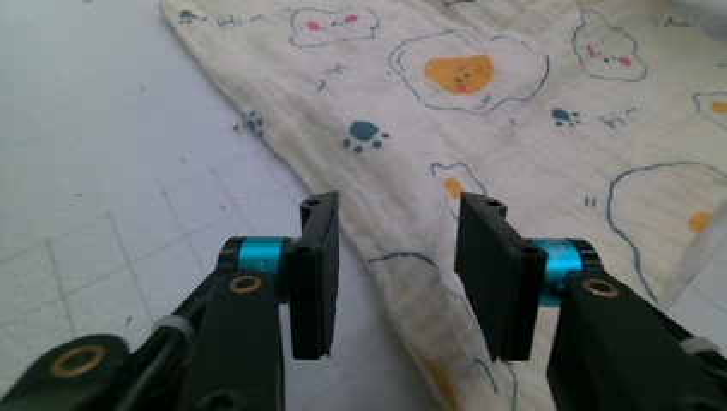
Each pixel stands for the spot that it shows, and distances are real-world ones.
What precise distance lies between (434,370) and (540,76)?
0.581 ft

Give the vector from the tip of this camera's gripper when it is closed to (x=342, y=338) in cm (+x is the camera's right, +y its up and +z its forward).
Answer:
(-1.6, -3.4, 0.2)

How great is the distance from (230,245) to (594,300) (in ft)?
0.233

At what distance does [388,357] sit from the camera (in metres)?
0.113

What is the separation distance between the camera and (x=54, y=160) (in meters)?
0.150

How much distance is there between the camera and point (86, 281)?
4.75 inches

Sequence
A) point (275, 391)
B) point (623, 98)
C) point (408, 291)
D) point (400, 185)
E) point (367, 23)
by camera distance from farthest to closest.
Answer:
point (367, 23), point (623, 98), point (400, 185), point (408, 291), point (275, 391)

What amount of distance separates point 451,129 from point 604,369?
0.457 feet

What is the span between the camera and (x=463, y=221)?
0.332ft

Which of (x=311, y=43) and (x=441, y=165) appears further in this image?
(x=311, y=43)

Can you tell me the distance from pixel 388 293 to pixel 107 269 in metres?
0.094

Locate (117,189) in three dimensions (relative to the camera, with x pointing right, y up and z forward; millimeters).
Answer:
(-96, 6, 144)

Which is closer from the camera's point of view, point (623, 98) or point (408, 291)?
point (408, 291)

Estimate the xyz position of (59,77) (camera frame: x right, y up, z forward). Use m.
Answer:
(-0.150, 0.063, 0.181)

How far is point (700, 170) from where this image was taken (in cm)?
17.3

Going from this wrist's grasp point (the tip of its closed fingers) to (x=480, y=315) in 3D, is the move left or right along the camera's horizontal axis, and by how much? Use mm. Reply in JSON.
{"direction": "right", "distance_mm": 17}

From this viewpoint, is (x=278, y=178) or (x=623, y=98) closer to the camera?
(x=278, y=178)

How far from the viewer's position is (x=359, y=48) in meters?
0.214

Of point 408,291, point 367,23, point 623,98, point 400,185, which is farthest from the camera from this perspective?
point 367,23

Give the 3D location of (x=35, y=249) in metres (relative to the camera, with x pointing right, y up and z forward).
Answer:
(-0.112, -0.015, 0.126)

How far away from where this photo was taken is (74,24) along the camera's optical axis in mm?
210

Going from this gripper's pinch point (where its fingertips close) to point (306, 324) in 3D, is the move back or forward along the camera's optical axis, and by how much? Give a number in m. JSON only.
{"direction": "back", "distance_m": 0.040}

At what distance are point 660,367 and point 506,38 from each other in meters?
0.230

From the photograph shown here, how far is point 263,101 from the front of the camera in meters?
0.180

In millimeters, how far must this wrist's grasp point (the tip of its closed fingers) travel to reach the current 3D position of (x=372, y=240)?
25

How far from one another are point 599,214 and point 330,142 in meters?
0.117

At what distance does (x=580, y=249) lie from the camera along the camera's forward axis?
0.253ft
